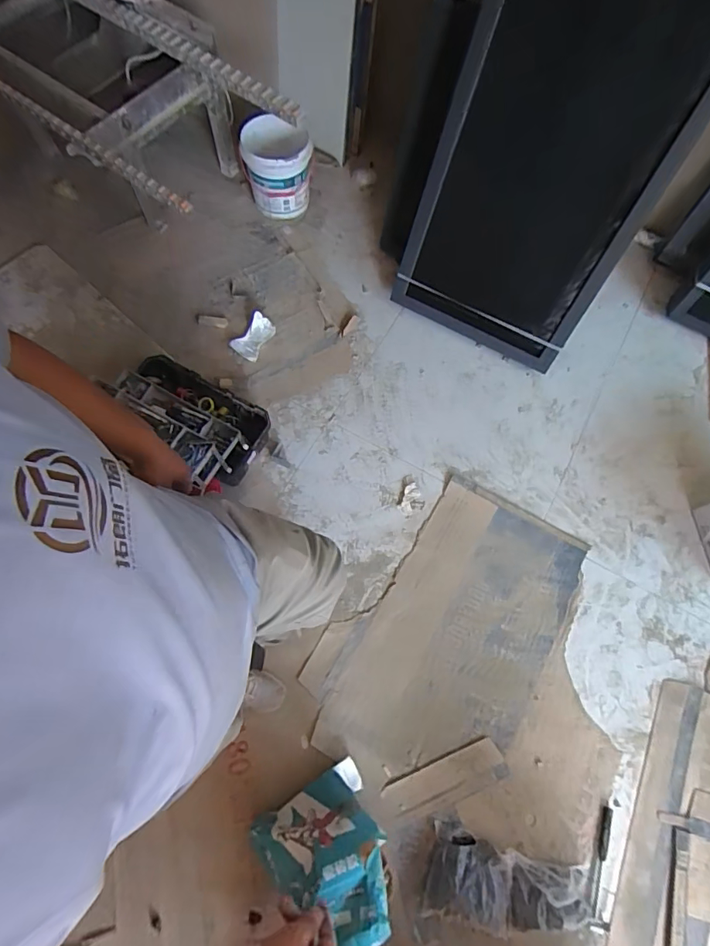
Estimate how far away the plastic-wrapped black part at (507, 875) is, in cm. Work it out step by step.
Opposite edges: (425, 868), (591, 910)
True span across the line of sight ~ 42.9 cm
Span in the image = sqrt((591 - 425)**2 + (910 - 868)**2) = 171 px
Focal length ~ 480 px
Distance = focal length * true span / span in the image = 480 * 42.9 / 171 = 120.4 cm
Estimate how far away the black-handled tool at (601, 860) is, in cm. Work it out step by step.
Opposite edges: (604, 804), (596, 932)
True span across the line of sight ~ 33.3 cm
Span in the image = sqrt((604 - 596)**2 + (932 - 804)**2) = 128 px
Distance = focal length * true span / span in the image = 480 * 33.3 / 128 = 124.9 cm
